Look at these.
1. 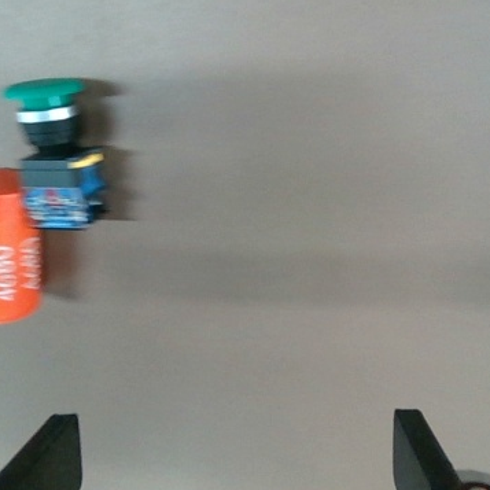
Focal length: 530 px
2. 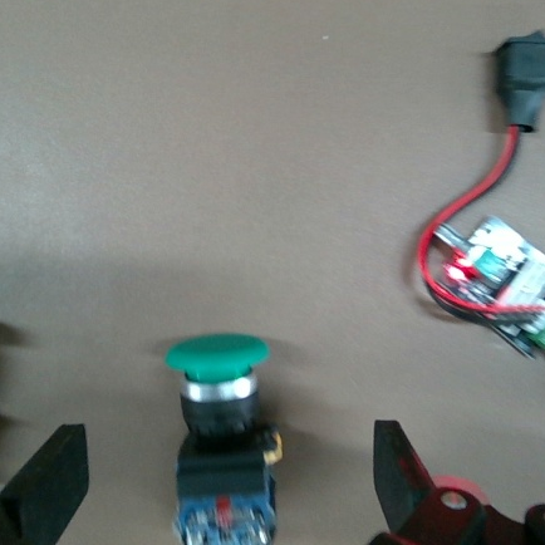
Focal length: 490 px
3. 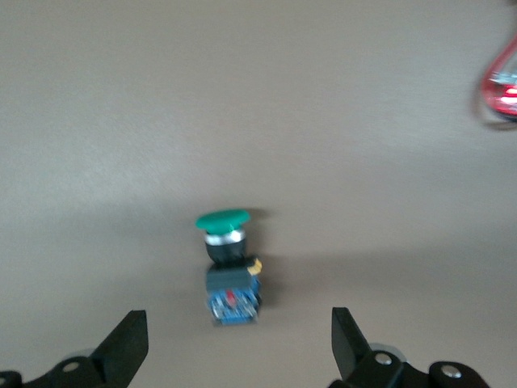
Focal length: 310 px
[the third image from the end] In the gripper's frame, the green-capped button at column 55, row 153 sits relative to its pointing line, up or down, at 3 inches up.
